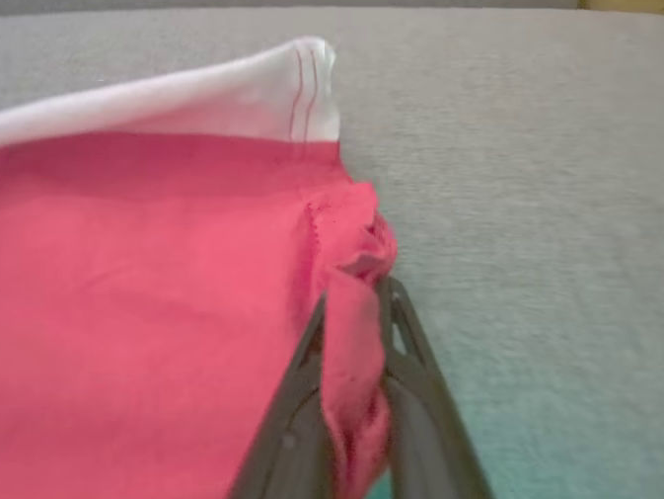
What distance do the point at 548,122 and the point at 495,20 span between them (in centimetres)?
8.7

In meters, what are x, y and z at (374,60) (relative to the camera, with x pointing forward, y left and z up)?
(0.226, -0.020, 0.088)

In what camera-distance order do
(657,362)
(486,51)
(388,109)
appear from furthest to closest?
(486,51) > (388,109) > (657,362)

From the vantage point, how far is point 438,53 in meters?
0.232

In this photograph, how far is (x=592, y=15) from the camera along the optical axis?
0.854ft

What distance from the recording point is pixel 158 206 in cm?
15.6

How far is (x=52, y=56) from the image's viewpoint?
23.0 cm

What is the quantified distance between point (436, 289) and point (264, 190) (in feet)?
0.210

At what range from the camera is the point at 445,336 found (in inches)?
5.72

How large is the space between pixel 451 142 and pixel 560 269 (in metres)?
0.066

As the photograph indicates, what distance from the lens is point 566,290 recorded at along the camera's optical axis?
15.4 cm

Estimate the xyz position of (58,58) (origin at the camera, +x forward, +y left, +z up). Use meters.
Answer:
(0.229, 0.126, 0.088)

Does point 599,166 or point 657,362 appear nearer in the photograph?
point 657,362

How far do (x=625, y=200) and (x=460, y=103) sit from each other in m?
0.077

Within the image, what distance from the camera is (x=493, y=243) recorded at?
0.164 metres

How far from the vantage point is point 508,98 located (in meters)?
0.209

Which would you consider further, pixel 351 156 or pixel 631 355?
pixel 351 156

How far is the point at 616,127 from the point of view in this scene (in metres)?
0.198

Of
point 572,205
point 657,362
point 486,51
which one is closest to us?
point 657,362

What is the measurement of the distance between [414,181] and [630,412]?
0.332 ft

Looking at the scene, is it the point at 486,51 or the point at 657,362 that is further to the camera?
the point at 486,51

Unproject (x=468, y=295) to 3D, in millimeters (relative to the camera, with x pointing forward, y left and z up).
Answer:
(153, -43, -15)

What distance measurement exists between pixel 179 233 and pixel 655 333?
0.150m
